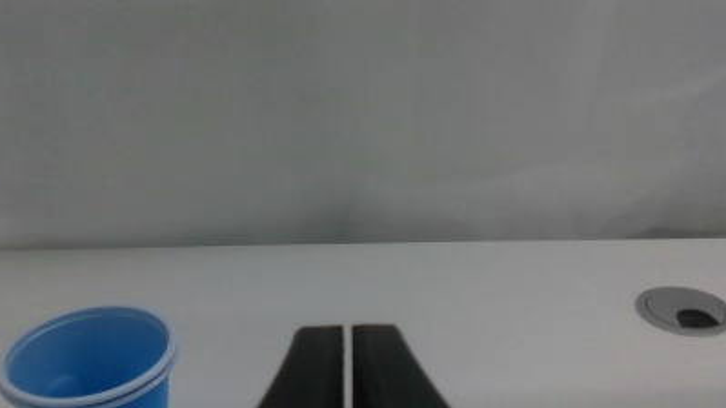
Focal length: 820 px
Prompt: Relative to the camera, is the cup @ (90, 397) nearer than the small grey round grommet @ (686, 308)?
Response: Yes

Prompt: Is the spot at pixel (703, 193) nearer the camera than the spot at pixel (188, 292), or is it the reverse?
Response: spot at pixel (188, 292)

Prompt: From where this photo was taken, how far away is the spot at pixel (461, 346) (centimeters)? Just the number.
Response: 48.5

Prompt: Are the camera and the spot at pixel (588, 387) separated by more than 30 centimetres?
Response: Yes

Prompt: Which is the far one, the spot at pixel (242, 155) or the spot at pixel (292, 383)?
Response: spot at pixel (242, 155)

